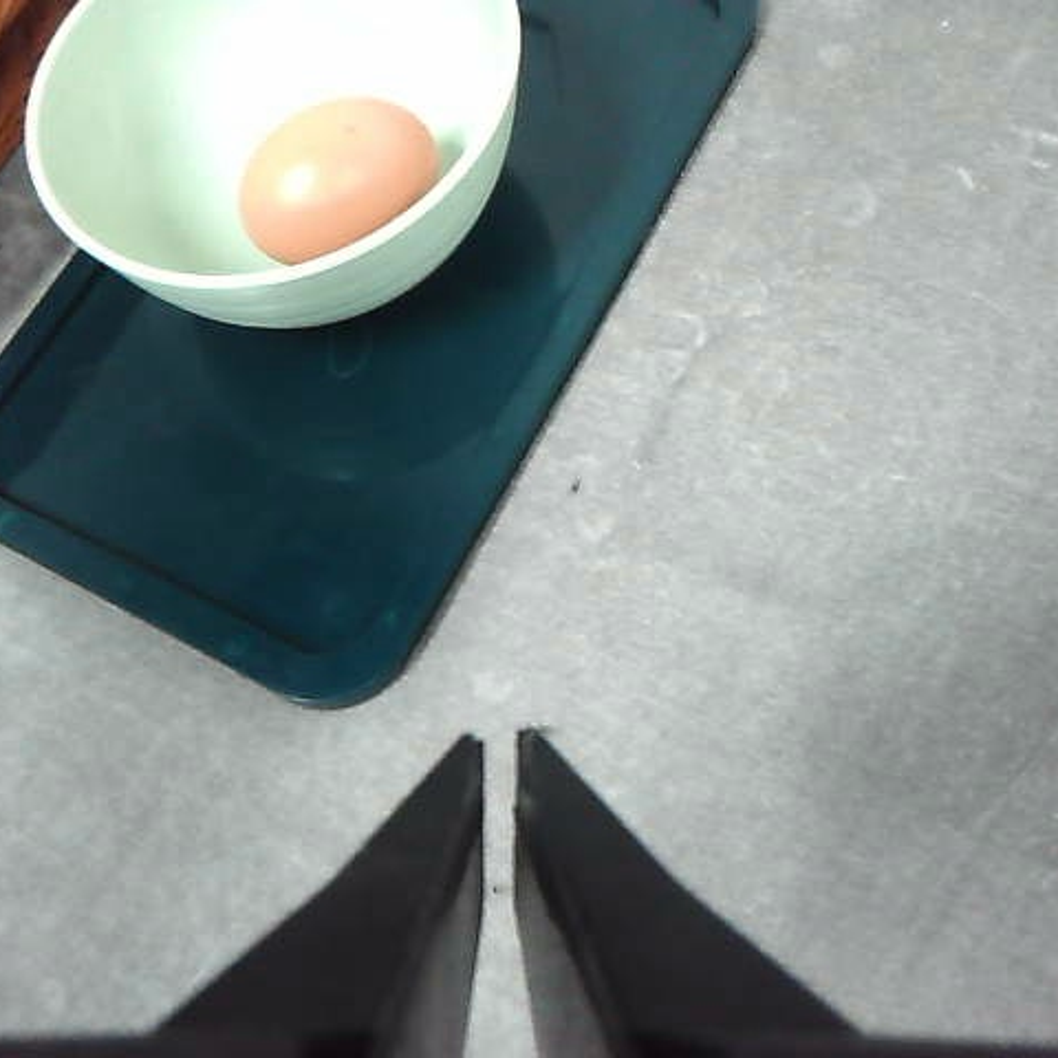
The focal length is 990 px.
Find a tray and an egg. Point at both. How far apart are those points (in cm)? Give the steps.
Tray: pixel (322, 439), depth ≈ 28.8 cm
Egg: pixel (336, 179), depth ≈ 26.5 cm
Difference in the image plane ≈ 6.7 cm
Depth difference = 28.8 - 26.5 = 2.3 cm
Straight-line distance = √(difference in the image plane² + depth difference²) = √(6.7² + 2.3²) = 7.1 cm
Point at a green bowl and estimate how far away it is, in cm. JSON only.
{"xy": [190, 243], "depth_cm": 29.6}
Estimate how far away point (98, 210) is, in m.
0.269
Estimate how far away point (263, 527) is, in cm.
28.1
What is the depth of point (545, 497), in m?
0.276
